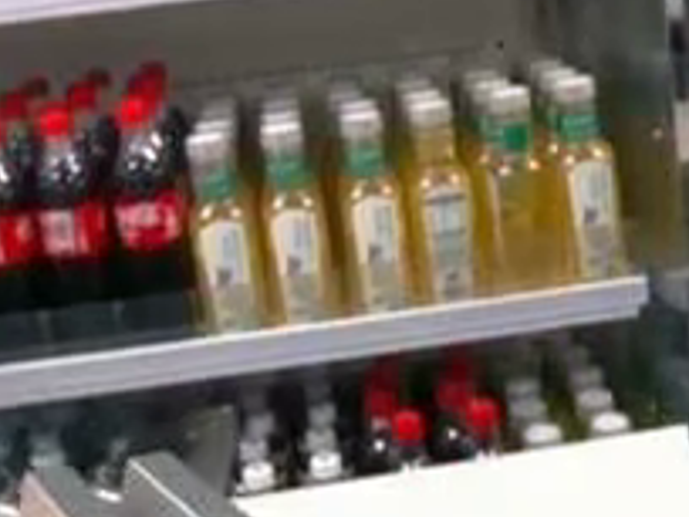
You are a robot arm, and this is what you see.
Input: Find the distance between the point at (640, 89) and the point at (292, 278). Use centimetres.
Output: approx. 37.5 cm
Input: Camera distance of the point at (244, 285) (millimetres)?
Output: approx. 1074 mm
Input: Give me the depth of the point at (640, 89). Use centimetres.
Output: approx. 102.3 cm
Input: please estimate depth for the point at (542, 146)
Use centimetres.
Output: approx. 110.1 cm
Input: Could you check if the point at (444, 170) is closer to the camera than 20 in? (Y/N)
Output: N
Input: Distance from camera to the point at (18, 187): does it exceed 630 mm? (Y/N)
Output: Y
